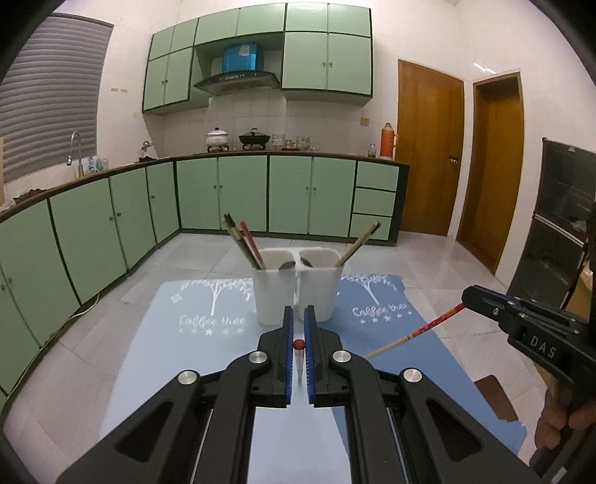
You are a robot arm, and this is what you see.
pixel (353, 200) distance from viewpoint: 1.89 meters.
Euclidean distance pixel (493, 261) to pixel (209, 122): 3.46 meters.
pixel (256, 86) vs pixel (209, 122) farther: Pixel (209, 122).
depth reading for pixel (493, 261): 1.77 meters.
